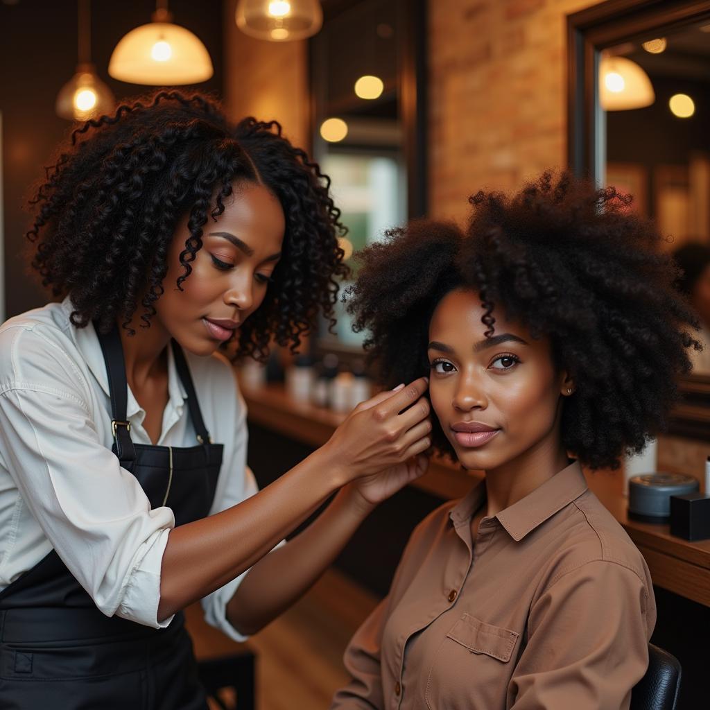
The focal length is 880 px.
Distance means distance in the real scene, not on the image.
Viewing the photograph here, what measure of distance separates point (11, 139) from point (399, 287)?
4.35 meters

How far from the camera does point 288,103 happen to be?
4598 millimetres

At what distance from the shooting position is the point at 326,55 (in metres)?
4.01

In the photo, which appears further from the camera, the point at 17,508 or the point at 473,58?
the point at 473,58

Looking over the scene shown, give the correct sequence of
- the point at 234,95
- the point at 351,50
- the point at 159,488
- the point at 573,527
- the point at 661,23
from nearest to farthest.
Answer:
the point at 573,527 < the point at 159,488 < the point at 661,23 < the point at 351,50 < the point at 234,95

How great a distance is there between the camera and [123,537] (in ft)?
4.00

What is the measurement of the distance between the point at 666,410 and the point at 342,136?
112 inches

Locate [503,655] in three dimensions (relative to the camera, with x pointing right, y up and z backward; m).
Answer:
(0.19, -0.39, -1.15)

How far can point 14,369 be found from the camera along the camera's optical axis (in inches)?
50.5

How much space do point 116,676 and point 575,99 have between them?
1784 mm

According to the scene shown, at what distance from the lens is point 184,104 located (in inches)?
60.2

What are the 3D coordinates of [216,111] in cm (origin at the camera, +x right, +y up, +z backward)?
(-25, 44, -158)

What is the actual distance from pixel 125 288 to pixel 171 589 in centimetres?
50

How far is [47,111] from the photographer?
5.12m

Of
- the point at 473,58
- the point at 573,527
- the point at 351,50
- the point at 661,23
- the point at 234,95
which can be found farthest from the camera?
the point at 234,95

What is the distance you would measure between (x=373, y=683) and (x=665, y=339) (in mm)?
725

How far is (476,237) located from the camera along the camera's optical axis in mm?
1244

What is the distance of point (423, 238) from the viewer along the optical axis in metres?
1.38

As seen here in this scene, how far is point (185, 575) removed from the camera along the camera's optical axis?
1232 millimetres

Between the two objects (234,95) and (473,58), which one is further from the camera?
(234,95)

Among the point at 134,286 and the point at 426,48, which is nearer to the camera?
the point at 134,286

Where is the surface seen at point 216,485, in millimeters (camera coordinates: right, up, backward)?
(-264, -248, -1675)

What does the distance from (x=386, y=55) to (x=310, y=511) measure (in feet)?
8.38
